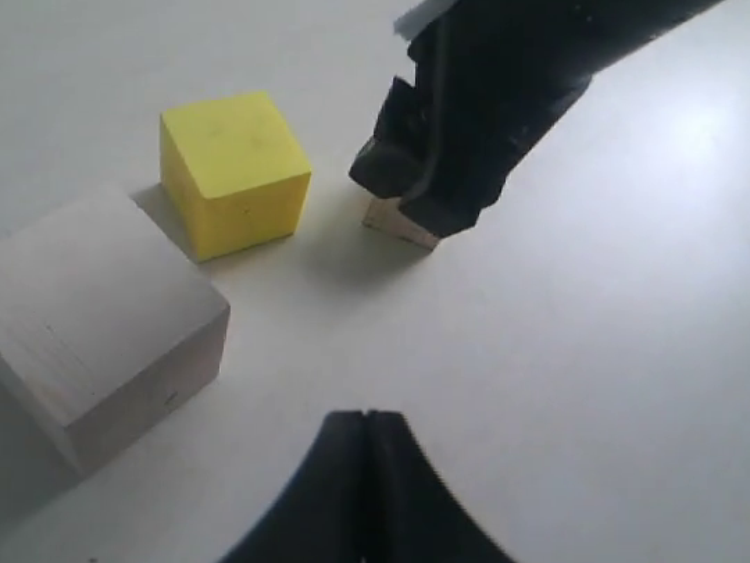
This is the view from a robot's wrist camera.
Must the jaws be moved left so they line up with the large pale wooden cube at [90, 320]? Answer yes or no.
Yes.
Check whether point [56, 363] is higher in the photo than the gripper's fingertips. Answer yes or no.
Yes.
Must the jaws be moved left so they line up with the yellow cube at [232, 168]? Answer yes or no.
Yes.
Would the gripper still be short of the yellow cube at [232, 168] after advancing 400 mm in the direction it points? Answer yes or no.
No.
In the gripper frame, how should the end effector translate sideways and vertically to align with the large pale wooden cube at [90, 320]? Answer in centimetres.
10.8 to the left / 3.7 down
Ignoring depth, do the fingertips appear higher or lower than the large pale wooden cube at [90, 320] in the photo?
Lower.
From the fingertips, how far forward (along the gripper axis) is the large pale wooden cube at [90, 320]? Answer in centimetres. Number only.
14.4
